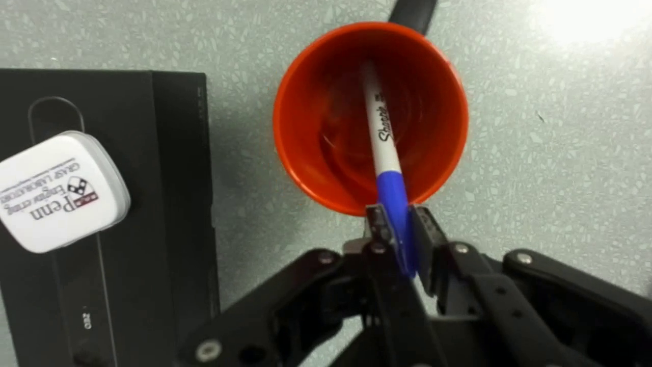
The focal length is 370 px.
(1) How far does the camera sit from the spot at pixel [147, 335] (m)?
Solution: 0.219 m.
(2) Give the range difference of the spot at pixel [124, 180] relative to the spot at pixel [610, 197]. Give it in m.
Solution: -0.059 m.
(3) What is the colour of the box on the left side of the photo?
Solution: The box is black.
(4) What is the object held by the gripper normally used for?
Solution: It is normally used for writing or drawing.
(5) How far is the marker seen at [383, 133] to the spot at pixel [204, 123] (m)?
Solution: 0.129 m.
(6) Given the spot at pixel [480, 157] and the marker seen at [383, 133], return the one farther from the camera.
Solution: The spot at pixel [480, 157].
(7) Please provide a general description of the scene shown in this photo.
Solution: A black robotic gripper holds a marker over a round container with a handle, which rests on a speckled grey surface. To the left, a white case with printed lettering sits on top of a black box. A bright reflection is visible on the surface in the upper right.
